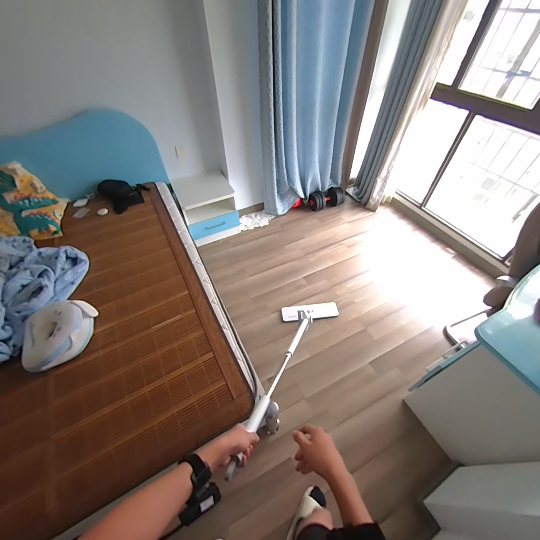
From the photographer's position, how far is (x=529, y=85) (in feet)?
5.550

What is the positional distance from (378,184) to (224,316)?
201.7cm

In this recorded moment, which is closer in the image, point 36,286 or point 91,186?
point 36,286

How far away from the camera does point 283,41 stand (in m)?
1.486

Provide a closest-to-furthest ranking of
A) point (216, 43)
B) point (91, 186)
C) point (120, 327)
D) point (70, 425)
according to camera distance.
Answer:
point (70, 425)
point (120, 327)
point (216, 43)
point (91, 186)

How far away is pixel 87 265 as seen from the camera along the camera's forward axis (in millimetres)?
1353

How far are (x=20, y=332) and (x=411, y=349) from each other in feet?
6.824

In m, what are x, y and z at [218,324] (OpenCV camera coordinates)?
(-0.240, 0.250, 1.143)

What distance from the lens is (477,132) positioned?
197.3cm

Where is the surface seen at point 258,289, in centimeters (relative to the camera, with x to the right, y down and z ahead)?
(-9.0, 14.7, 190.3)

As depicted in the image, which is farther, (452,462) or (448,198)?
(448,198)

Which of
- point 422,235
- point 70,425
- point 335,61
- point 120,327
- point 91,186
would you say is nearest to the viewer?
point 70,425

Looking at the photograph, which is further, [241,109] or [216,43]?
[241,109]

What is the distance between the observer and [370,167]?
2374 mm

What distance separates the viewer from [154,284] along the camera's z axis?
51.52 inches

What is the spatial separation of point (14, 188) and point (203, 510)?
2.017m

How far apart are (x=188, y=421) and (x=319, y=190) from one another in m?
2.170

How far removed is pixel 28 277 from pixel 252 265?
52.49 inches

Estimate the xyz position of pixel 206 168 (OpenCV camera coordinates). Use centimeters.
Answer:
(-53.3, -85.3, 207.8)

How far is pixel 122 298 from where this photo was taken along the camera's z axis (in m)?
1.241

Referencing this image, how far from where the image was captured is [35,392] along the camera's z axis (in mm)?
968

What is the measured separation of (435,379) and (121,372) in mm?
1480

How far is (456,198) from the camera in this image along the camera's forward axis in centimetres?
218.1
